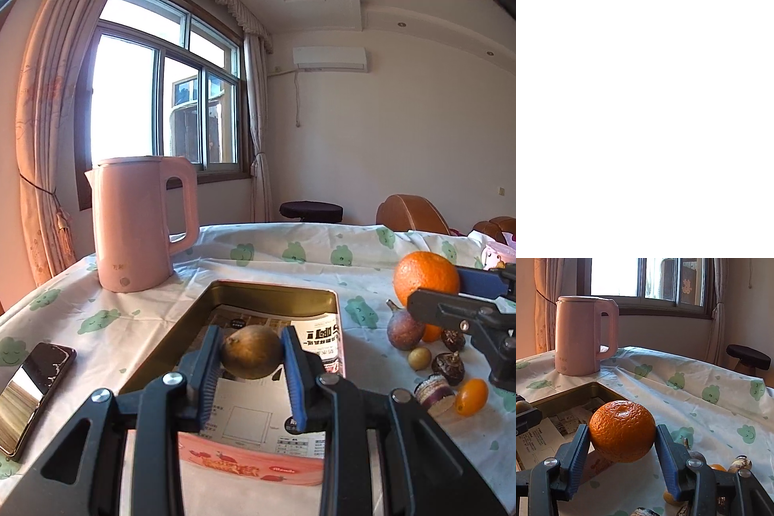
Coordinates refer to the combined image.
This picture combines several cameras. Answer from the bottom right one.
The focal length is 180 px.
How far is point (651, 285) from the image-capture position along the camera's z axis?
1488 millimetres

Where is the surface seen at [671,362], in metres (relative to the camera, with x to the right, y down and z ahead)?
(0.071, -0.063, 0.461)

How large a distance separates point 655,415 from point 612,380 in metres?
0.165

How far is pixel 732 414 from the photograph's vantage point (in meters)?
0.352

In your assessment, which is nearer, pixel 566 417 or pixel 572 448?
pixel 572 448

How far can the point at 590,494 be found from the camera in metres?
0.175

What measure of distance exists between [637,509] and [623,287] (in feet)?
4.989

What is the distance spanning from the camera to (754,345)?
2.064 metres

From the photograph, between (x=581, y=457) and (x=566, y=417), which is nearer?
(x=581, y=457)

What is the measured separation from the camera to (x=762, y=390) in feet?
1.188

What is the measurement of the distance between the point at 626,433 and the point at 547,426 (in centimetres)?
22.9

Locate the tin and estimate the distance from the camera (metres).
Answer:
[568, 393], 0.299 metres

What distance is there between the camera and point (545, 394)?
0.353 m

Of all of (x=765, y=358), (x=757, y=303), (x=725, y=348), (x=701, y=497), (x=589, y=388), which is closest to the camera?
(x=701, y=497)

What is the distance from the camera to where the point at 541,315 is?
0.834m

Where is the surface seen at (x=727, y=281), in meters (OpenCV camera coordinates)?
(1.194, -1.413, 1.905)

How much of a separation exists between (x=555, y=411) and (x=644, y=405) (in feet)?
0.587

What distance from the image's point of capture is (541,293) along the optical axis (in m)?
0.781
